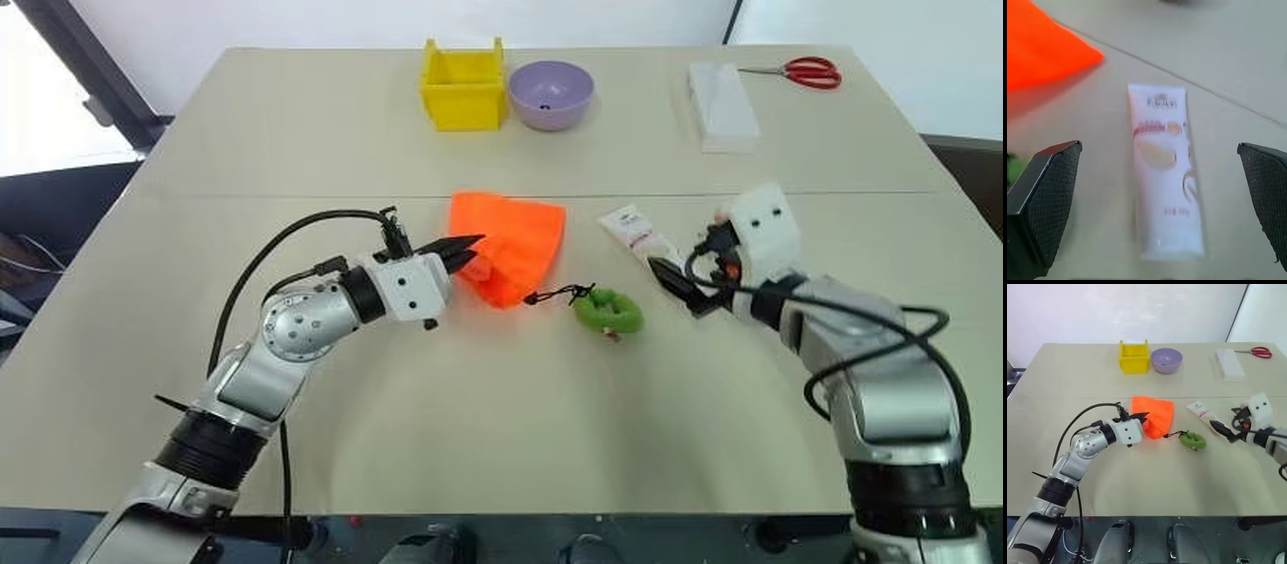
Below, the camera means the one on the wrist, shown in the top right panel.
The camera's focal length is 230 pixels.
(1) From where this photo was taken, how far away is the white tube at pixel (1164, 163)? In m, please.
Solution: Roughly 0.182 metres
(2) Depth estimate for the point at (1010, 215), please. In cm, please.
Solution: Roughly 5.4 centimetres
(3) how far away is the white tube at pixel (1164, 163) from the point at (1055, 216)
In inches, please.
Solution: Roughly 4.7 inches
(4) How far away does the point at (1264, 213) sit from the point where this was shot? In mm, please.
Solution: Roughly 82 millimetres
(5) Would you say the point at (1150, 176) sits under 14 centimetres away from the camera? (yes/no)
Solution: No
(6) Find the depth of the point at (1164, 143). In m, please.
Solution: Roughly 0.195 metres
